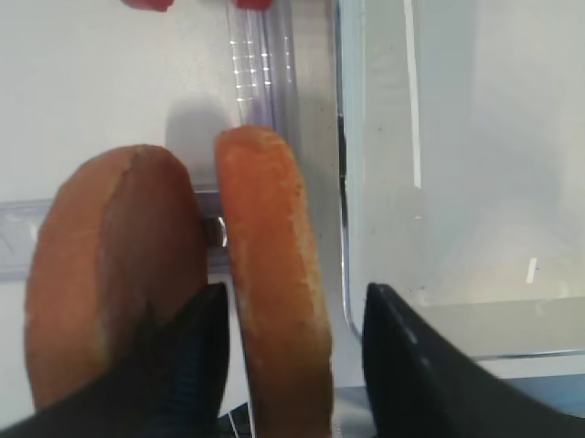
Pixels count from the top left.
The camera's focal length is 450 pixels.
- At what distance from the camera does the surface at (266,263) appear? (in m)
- 0.089 m.
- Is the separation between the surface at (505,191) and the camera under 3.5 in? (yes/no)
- No.
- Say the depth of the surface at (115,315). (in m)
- 0.093 m.
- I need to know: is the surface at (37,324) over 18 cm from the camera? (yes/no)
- No.
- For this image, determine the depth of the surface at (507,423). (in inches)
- 2.4 in.
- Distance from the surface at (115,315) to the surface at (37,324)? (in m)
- 0.014 m.
